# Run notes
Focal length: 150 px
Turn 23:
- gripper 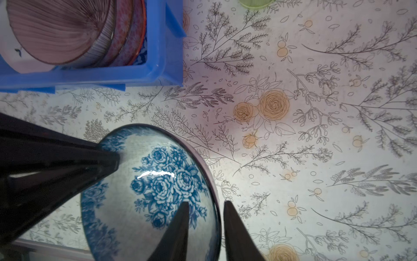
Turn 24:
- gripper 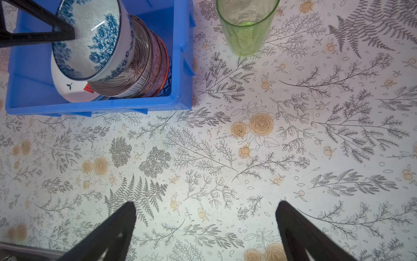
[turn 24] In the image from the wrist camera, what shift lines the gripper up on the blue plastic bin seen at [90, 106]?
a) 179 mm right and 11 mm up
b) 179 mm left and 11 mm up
b)
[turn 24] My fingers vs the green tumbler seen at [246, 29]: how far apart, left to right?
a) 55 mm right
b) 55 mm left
a)
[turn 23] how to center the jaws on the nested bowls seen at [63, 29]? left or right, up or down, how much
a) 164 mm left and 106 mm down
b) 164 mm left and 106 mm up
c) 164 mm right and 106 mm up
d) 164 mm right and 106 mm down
b)
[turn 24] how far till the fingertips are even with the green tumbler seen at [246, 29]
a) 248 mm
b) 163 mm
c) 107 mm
b)
